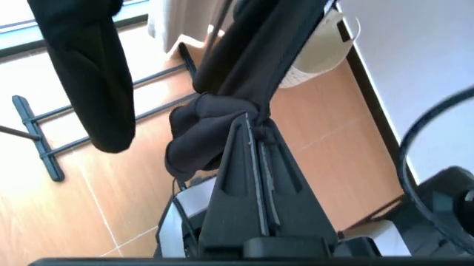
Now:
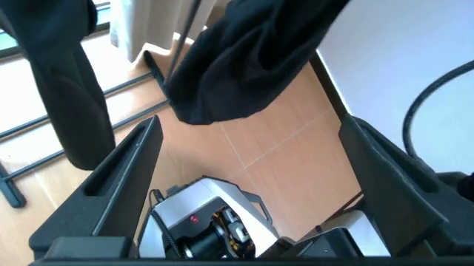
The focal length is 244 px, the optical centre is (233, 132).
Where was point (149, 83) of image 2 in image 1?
[182, 74]
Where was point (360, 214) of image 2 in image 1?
[389, 225]
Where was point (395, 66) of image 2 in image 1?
[447, 69]
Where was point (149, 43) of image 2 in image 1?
[185, 35]
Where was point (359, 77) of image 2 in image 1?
[402, 80]
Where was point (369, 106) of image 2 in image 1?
[412, 113]
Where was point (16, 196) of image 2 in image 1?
[56, 170]
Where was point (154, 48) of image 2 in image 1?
[189, 40]
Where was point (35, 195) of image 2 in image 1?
[72, 171]
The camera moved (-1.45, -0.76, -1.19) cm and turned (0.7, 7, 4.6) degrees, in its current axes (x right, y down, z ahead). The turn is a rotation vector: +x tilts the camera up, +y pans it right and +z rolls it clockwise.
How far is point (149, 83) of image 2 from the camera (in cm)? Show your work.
Same point in image 1: (182, 74)
Lens distortion: small
Corrected for the turn = (182, 74) rotated by (-0.7, -7, -4.6) degrees = (146, 81)
Shift in x = 146 − 149 = -3 px, too small to triangulate
Depth by eye ≈ 123.1 cm
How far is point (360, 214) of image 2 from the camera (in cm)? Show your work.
Same point in image 1: (389, 225)
Lens distortion: small
Corrected for the turn = (389, 225) rotated by (-0.7, -7, -4.6) degrees = (357, 211)
Shift in x = 357 − 360 = -3 px, too small to triangulate
Depth by eye ≈ 42.4 cm
